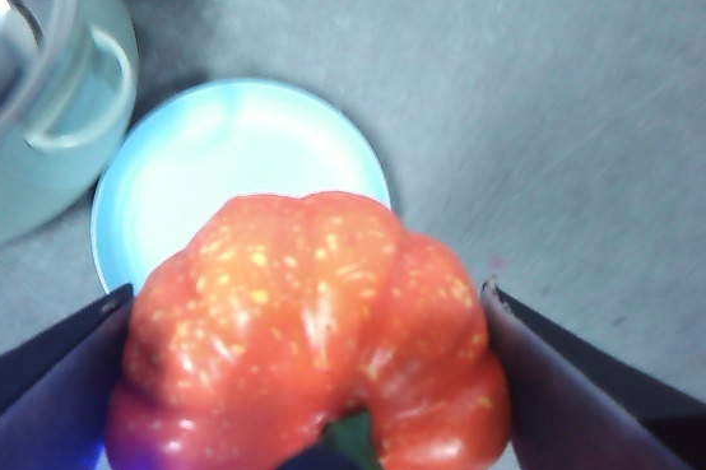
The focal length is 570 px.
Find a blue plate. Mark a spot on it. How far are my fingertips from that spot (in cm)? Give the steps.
Where the fingertips would meet: pixel (307, 300), depth ≈ 13.4 cm
Blue plate: pixel (240, 136), depth ≈ 41.3 cm
Forward = object depth − fingertip depth = 41.3 − 13.4 = 27.9 cm
Right of the fingertips ≈ -4.9 cm
Down from the fingertips ≈ -6.4 cm
Distance = √(forward² + right² + down²) = √(27.9² + (-4.9)² + (-6.4)²) = 29.0 cm
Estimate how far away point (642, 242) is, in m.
0.407
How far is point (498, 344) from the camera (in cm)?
13.0
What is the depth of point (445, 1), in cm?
44.4
